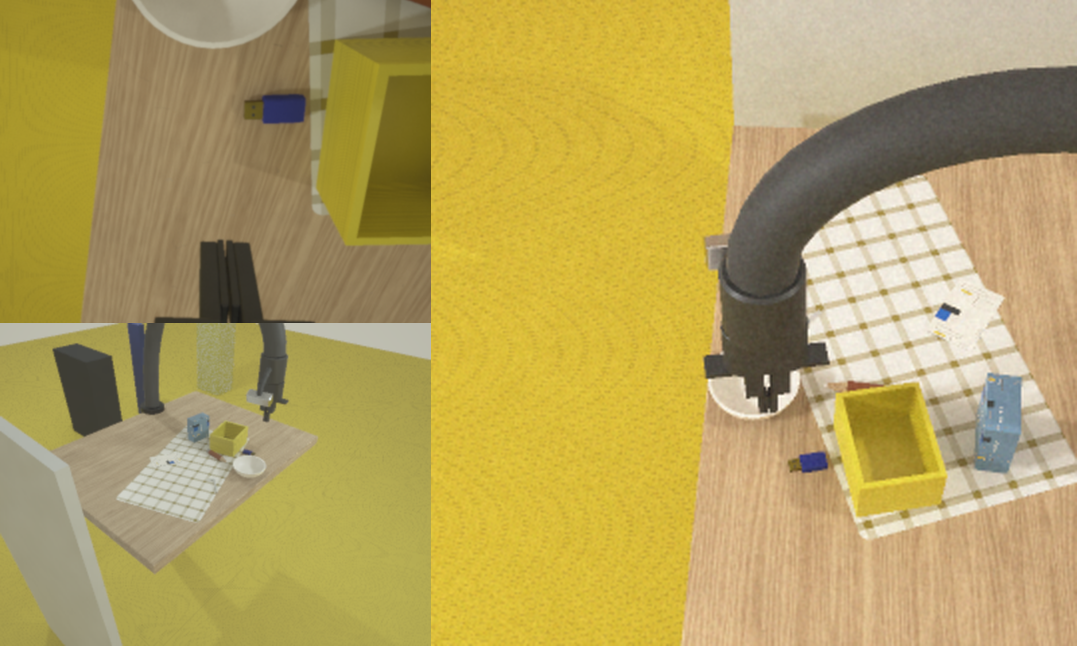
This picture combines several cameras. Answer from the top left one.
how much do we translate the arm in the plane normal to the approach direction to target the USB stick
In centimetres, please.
Right by 3.9 cm; up by 1.2 cm
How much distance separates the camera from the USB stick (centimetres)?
22.3 cm
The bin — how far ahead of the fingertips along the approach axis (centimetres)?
12.1 cm
